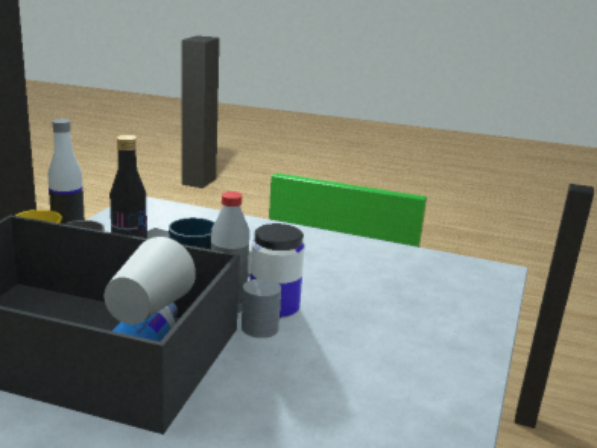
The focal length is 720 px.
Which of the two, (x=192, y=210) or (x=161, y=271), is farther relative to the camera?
(x=192, y=210)

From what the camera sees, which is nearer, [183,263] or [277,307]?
[183,263]

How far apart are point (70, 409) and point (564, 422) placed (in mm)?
1780

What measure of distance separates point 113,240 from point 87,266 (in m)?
0.069

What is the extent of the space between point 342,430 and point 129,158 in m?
0.537

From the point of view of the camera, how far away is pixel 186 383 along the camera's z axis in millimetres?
864

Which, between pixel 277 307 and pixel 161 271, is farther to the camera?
pixel 277 307

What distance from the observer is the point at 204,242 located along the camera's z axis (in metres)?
1.079

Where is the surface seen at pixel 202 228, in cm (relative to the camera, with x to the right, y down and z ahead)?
(-15.2, 0.7, 114.1)

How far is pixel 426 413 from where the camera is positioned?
2.953 ft

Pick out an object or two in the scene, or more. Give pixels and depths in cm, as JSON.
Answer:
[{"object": "cup", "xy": [149, 280], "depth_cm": 86.5}, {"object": "jar", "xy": [280, 261], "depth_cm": 104.6}, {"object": "cylinder", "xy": [260, 309], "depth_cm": 101.4}, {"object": "bottle", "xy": [128, 192], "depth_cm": 112.6}]

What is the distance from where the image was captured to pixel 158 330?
3.009 feet

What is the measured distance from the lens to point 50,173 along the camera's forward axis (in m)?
1.206

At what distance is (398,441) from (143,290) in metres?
0.344

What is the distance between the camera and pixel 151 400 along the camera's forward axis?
2.625 ft

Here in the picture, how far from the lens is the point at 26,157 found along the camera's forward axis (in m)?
1.603

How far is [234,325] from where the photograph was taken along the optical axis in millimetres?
1034

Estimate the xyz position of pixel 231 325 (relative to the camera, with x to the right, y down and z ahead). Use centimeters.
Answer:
(-9.5, 14.4, 101.9)
